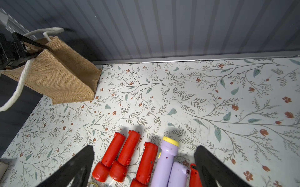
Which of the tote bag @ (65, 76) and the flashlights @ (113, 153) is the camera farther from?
The more distant is the tote bag.

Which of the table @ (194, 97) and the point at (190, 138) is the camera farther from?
The more distant is the table @ (194, 97).

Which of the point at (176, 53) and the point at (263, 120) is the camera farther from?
The more distant is the point at (176, 53).

